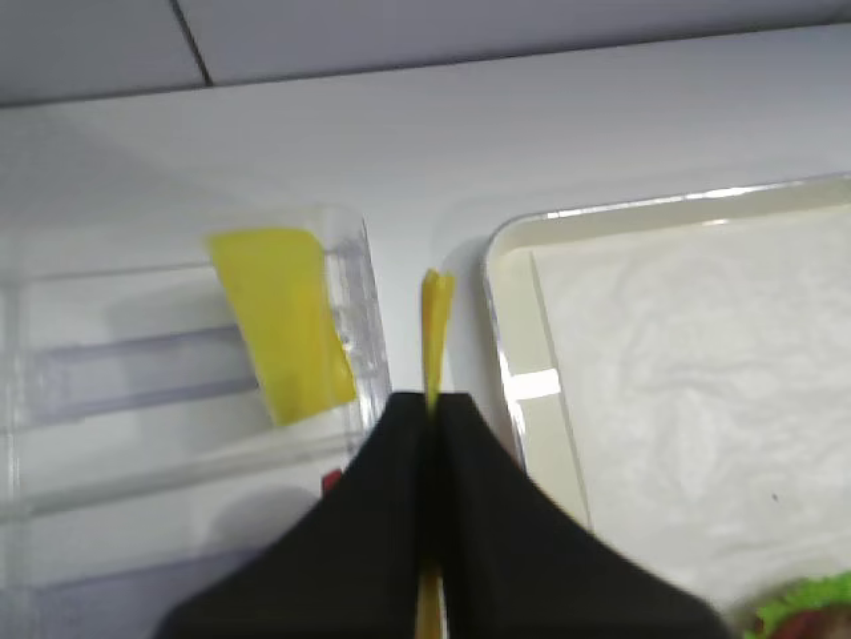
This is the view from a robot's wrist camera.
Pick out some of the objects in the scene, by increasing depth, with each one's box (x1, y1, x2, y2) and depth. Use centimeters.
yellow sponge: [207, 228, 355, 425]; 26.2 cm
clear plastic bin: [0, 206, 390, 639]; 31.1 cm
white tray: [484, 174, 851, 525]; 33.0 cm

